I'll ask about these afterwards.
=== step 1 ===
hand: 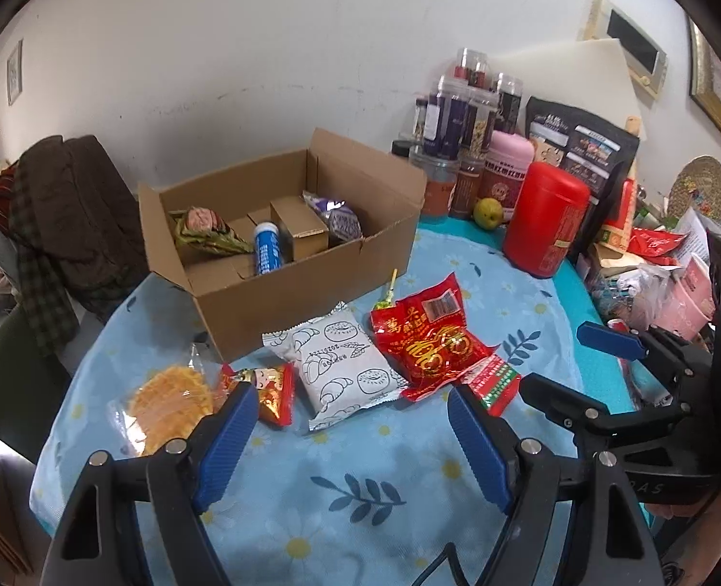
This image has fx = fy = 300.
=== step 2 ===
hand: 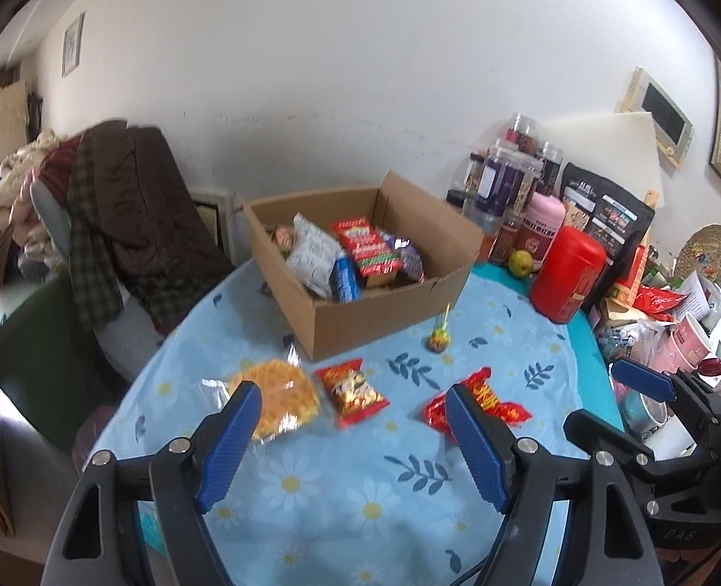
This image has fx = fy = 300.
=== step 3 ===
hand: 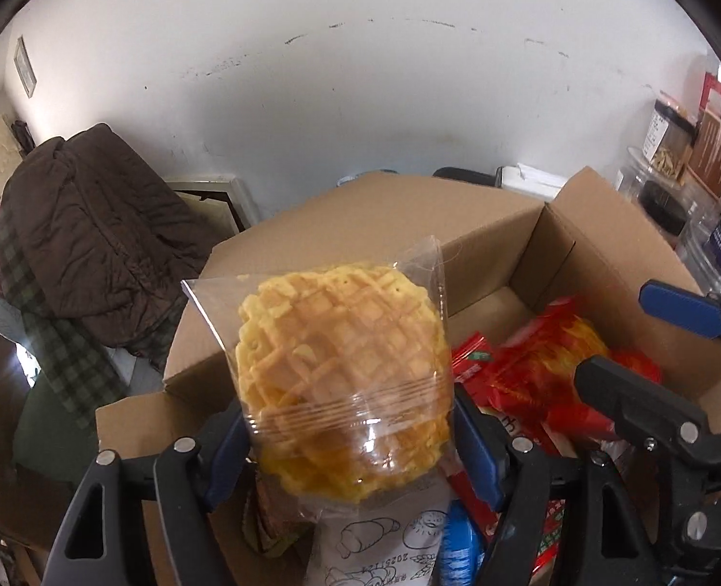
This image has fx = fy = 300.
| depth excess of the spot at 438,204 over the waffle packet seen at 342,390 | 0.101 metres |
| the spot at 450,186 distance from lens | 0.208 metres |
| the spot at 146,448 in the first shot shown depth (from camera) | 0.134 metres |
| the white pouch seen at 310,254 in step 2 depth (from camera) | 0.360 metres |
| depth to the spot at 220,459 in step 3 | 0.063 metres |
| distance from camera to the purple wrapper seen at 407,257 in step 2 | 0.420 metres |
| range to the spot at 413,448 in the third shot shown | 0.081 metres |
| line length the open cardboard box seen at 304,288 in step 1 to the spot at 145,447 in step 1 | 0.177 metres |
